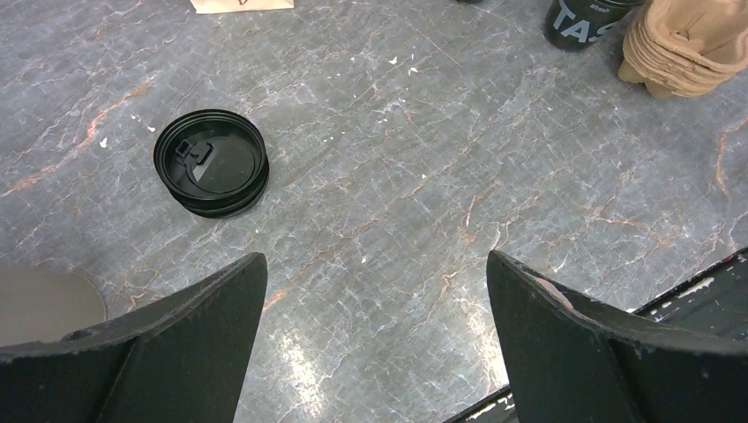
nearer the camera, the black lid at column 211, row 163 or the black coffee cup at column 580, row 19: black lid
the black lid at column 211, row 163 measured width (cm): 9
